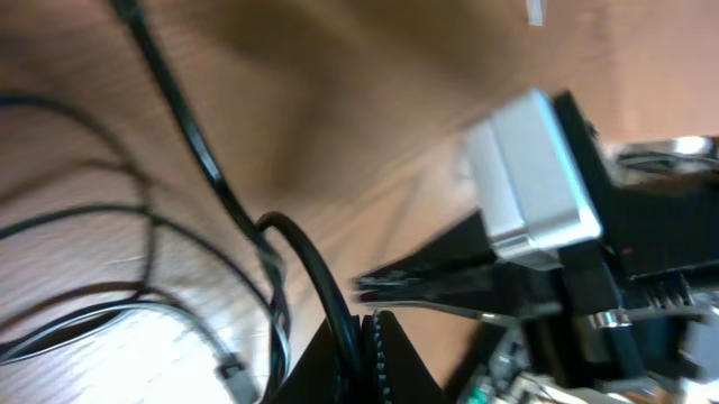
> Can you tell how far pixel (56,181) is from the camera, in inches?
6.4 in
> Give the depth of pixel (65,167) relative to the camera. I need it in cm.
16.6 cm
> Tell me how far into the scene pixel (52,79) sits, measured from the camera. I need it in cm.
16.2 cm
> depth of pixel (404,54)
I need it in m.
0.315 m
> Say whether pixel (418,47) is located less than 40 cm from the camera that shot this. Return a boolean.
true
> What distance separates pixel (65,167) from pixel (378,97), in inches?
8.3 in
